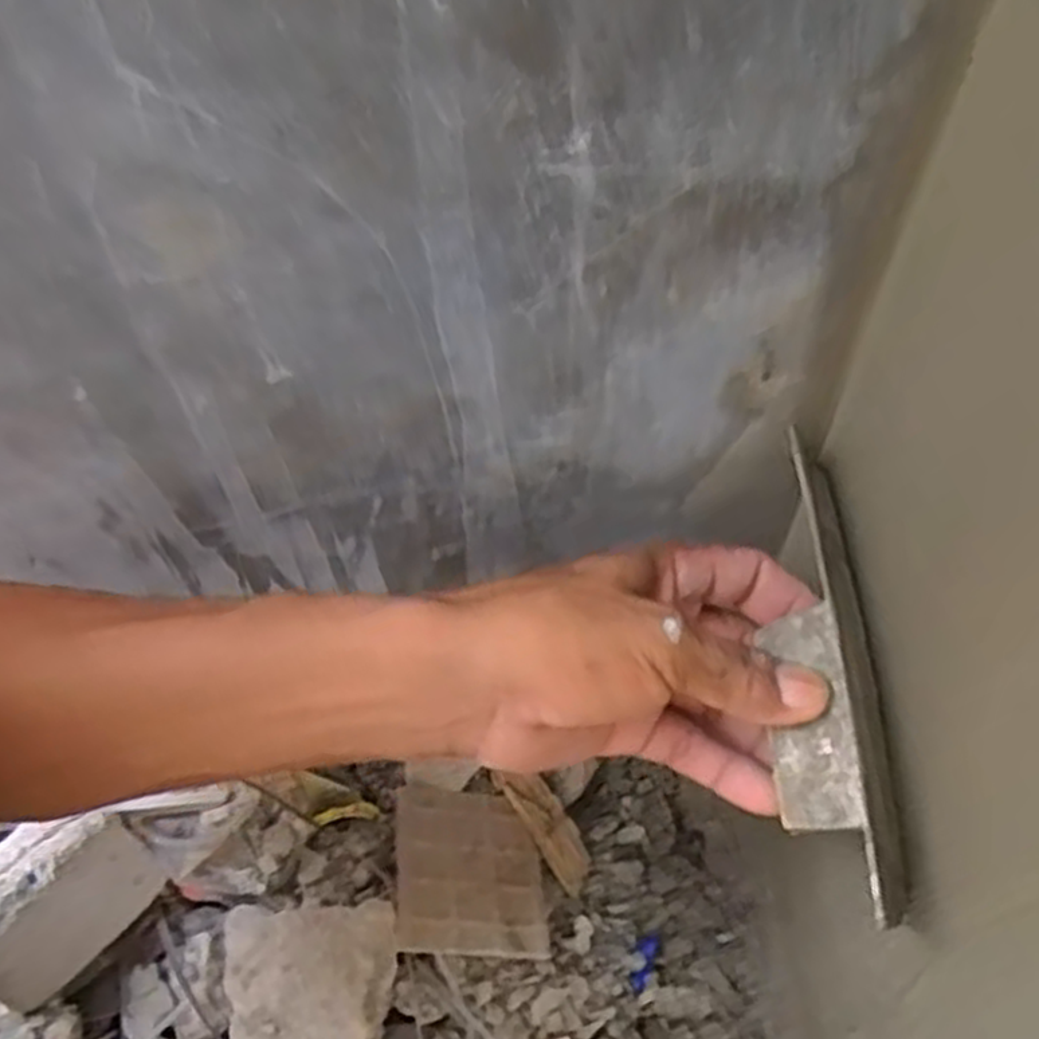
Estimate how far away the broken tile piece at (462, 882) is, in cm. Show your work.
Endpoints: (471, 792), (471, 956)
True size ~ 9.2 cm
Size in the image = 956 - 792 = 164 px
Focal length ~ 1000 px
Distance from the camera = focal length * true size / size in the image = 1000 * 9.2 / 164 = 56.1 cm
